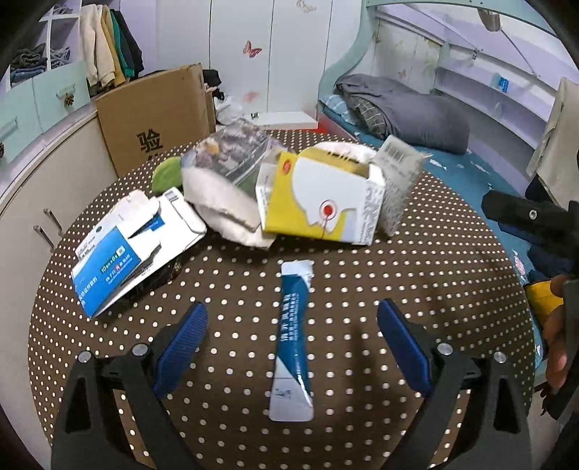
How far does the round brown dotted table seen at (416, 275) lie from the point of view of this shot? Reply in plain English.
The depth is 164 millimeters.
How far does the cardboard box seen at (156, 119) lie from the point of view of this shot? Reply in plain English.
The depth is 658 millimeters.
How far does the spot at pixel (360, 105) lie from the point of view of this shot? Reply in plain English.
The depth is 1067 millimeters.
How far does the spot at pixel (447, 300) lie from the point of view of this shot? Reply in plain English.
The depth is 147 millimeters.
